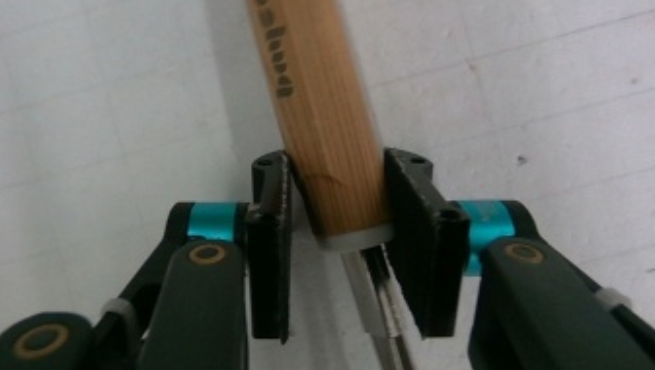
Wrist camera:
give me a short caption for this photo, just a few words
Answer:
robot gripper holding a wooden handle
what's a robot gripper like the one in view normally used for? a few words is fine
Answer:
grabbing and holding objects
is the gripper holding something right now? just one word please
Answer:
yes
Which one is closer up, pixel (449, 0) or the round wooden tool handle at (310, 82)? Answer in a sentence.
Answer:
Measured from the camera, the closer of pixel (449, 0) and the round wooden tool handle at (310, 82) is the round wooden tool handle at (310, 82).
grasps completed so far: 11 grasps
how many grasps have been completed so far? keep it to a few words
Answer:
11 grasps
